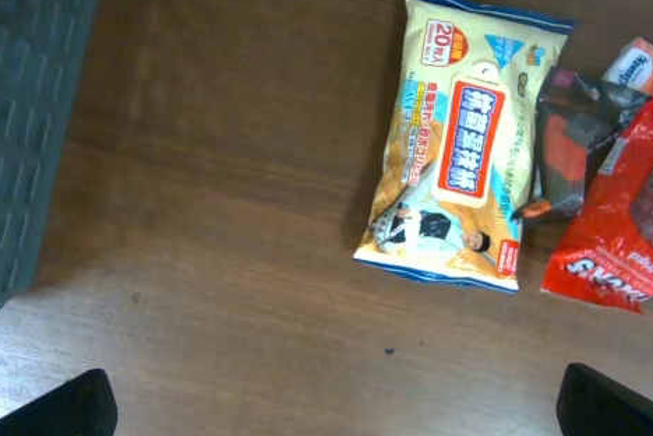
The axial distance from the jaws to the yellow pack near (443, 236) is 0.241 meters.
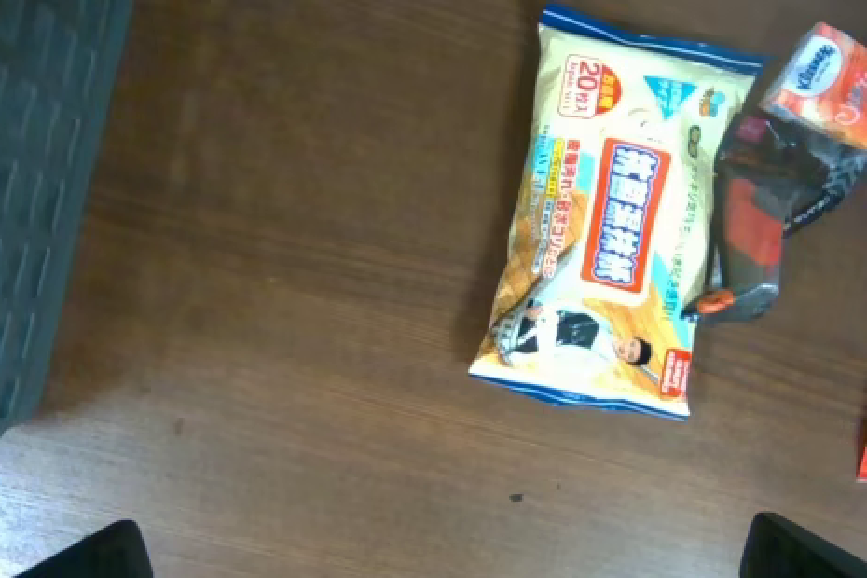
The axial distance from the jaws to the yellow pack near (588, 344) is 0.241 meters.
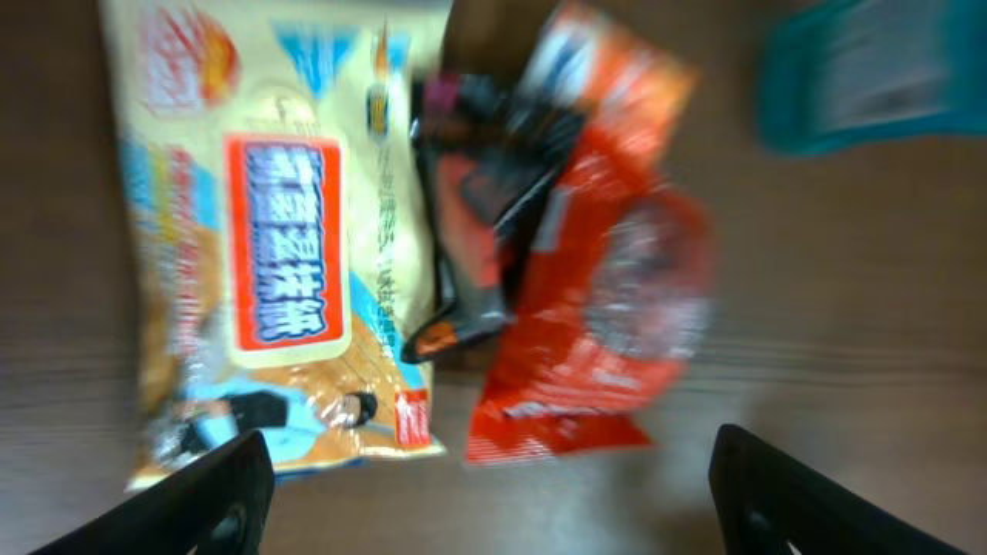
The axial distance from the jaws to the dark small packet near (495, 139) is 0.162 meters.
